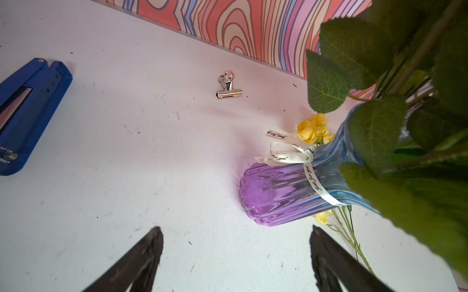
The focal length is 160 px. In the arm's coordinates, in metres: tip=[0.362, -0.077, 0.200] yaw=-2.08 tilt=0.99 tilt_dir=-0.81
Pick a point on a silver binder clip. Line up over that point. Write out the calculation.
Silver binder clip: pixel (229, 92)
Going straight down, the gripper lands at: (183, 232)
Error right in the picture ≈ 0.066 m
Error up in the picture ≈ 0.272 m
Picture right, in the arm's axes = (cos(yaw), sin(yaw)) = (cos(-2.08), sin(-2.08)) = (-0.487, -0.873)
Picture up, in the arm's axes = (-sin(yaw), cos(yaw)) = (0.873, -0.487)
Move = error right × picture right + error up × picture up = 0.066 × (-0.487, -0.873) + 0.272 × (0.873, -0.487) = (0.205, -0.190) m
Target = tip + move = (0.362, -0.077) + (0.205, -0.190) = (0.567, -0.267) m
Length of the move = √(0.205² + (-0.190)²) = 0.280 m
Lined up before moving (within 0.02 m)? 0.280 ≥ 0.02, so no
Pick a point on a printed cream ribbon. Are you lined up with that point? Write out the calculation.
Printed cream ribbon: pixel (290, 150)
Going straight down, the gripper lands at: (183, 232)
Error right in the picture ≈ 0.075 m
Error up in the picture ≈ 0.074 m
Picture right, in the arm's axes = (cos(yaw), sin(yaw)) = (cos(-2.08), sin(-2.08)) = (-0.487, -0.873)
Picture up, in the arm's axes = (-sin(yaw), cos(yaw)) = (0.873, -0.487)
Move = error right × picture right + error up × picture up = 0.075 × (-0.487, -0.873) + 0.074 × (0.873, -0.487) = (0.028, -0.102) m
Target = tip + move = (0.362, -0.077) + (0.028, -0.102) = (0.390, -0.179) m
Length of the move = √(0.028² + (-0.102)²) = 0.106 m
Lined up (within 0.02 m)? 0.106 ≥ 0.02, so no
